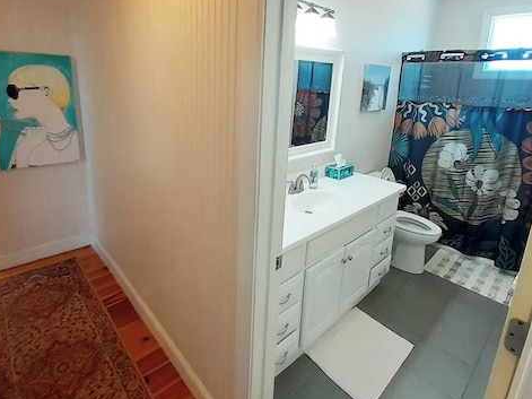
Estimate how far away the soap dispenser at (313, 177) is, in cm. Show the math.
Endpoints: (314, 163), (314, 188)
Physical span ≈ 18.2 cm
Span in the image = 188 − 163 = 25 px
Focal length ≈ 320 px
Depth = focal length × physical span ÷ span in the image = 320 × 18.2 ÷ 25 = 233.0 cm
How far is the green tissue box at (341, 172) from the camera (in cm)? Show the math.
Endpoints: (324, 172), (354, 171)
Physical span ≈ 22.9 cm
Span in the image = √((354 − 324)² + (172 − 171)²) = 30 px
Depth = focal length × physical span ÷ span in the image = 320 × 22.9 ÷ 30 = 244.3 cm
